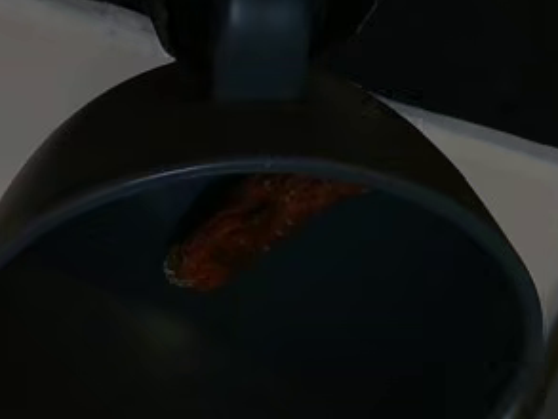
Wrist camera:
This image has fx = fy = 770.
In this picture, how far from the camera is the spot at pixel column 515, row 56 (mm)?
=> 580 mm, roughly.
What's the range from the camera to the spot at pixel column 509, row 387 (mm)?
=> The spot at pixel column 509, row 387 sits about 125 mm away.
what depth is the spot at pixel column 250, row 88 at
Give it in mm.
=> 83 mm or so.
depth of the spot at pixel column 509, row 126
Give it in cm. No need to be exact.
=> I'd say 59 cm.
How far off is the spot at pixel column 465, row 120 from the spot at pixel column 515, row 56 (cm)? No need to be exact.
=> The distance is about 6 cm.
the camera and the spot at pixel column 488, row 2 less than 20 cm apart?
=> no
